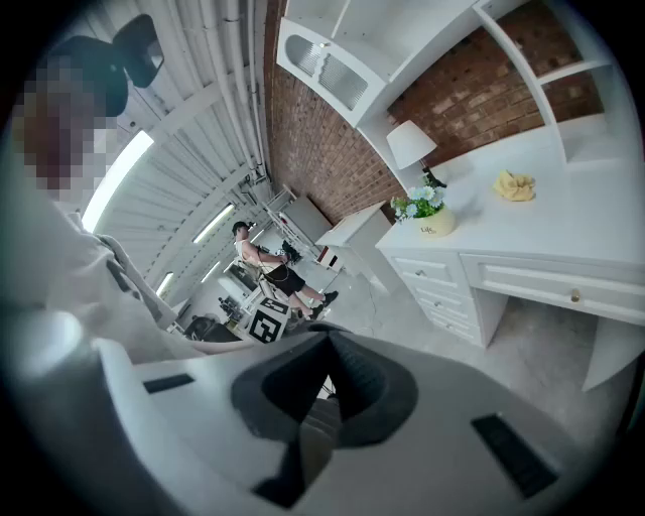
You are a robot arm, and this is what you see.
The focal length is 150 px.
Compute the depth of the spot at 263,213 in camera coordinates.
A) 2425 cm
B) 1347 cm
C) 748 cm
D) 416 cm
D)
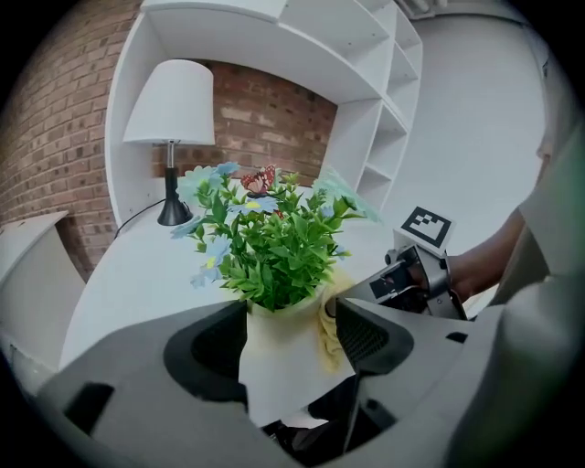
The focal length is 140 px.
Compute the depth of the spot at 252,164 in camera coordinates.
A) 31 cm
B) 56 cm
B)
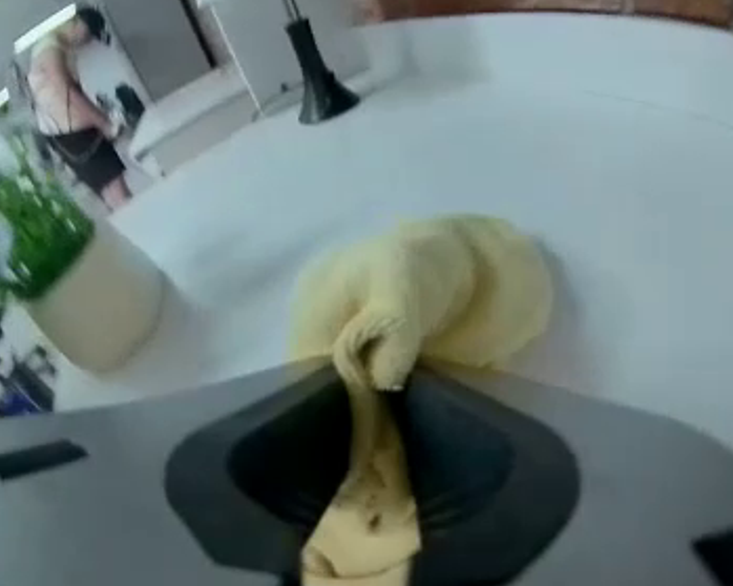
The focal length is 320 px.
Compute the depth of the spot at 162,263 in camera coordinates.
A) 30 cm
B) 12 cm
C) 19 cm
A)
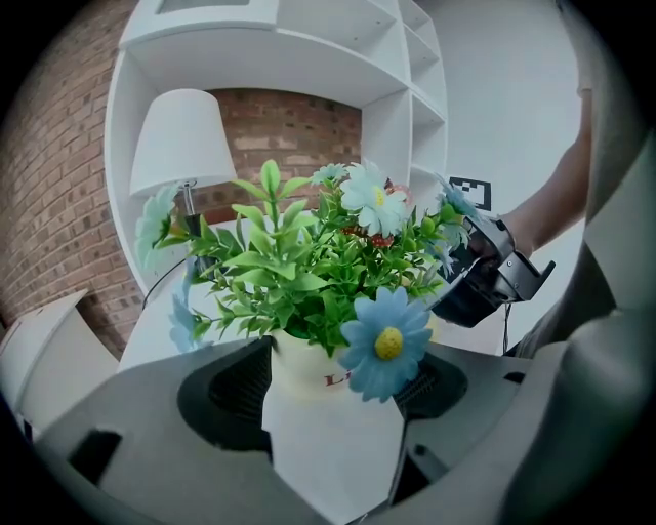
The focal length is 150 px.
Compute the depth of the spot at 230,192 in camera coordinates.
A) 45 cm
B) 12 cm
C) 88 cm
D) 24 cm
A)
